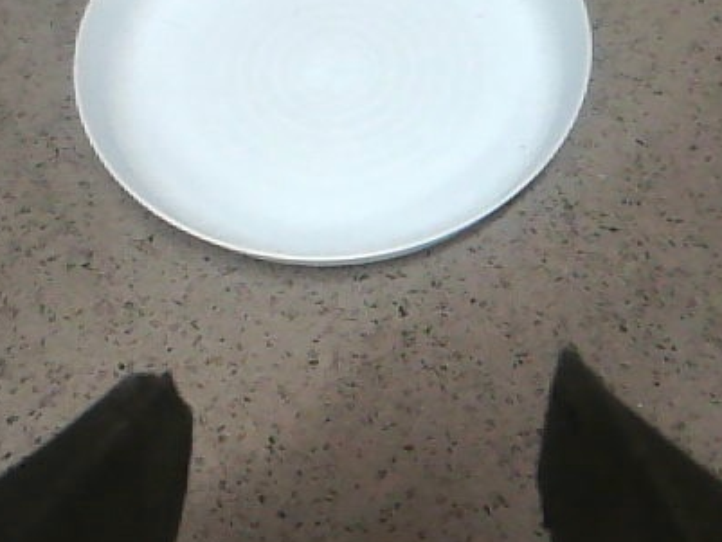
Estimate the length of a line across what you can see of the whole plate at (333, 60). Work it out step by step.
Actual size ≈ 18.1 cm
Opposite edges: (76, 63), (589, 63)
Apparent size = 589 - 76 = 513 px
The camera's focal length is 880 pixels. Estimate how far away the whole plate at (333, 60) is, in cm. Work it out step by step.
Depth = focal length · actual size / apparent size = 880 · 18.1 / 513 = 31.0 cm
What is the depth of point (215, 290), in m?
0.291
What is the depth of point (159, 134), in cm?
31.6
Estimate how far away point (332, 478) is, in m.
0.259
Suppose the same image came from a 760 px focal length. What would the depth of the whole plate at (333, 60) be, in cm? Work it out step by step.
Depth = focal length · actual size / apparent size = 760 · 18.1 / 513 = 26.8 cm
